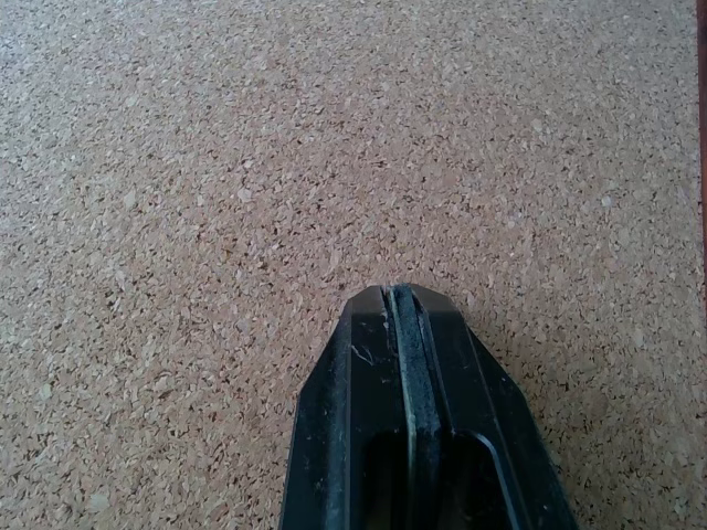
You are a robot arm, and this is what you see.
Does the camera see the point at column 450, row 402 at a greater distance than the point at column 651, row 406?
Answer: no
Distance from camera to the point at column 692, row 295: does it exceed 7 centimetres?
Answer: yes
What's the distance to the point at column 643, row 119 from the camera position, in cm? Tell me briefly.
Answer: The depth is 12.9 centimetres.
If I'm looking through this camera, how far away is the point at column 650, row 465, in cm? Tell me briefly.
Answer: It's about 9.0 centimetres away.
